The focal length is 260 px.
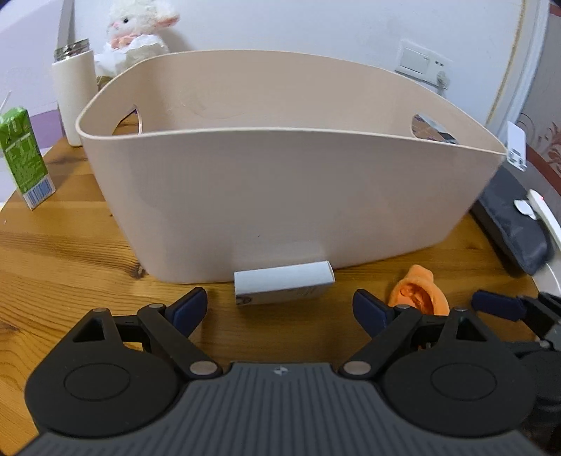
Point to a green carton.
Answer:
[26, 158]

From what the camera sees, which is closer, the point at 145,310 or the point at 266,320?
the point at 145,310

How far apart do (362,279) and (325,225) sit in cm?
8.0

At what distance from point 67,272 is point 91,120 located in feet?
0.432

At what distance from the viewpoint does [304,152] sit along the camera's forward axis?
0.096m

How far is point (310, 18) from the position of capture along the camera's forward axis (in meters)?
0.419

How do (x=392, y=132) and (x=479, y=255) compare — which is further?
(x=392, y=132)

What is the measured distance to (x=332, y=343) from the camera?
0.504ft

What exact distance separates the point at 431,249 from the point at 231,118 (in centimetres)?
25.1

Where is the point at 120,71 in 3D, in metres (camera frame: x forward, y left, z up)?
(0.305, 0.260, 0.253)

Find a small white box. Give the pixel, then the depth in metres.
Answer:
(284, 286), 0.144 metres

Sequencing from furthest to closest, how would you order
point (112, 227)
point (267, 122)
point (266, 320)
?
point (267, 122) > point (112, 227) > point (266, 320)

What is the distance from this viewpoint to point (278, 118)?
286 millimetres

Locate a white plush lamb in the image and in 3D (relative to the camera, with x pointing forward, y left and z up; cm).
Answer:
[137, 27], at (31.0, 25.8, 35.9)

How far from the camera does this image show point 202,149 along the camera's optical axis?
86mm

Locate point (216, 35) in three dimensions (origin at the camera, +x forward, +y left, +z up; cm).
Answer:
(43.1, 13.8, 40.9)

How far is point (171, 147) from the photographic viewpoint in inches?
3.26

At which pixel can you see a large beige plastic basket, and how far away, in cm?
[280, 196], 11.2 cm

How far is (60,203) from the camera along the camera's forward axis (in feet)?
0.673

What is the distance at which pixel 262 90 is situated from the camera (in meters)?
0.257

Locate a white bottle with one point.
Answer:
(73, 94)

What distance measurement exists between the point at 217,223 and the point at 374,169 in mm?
76
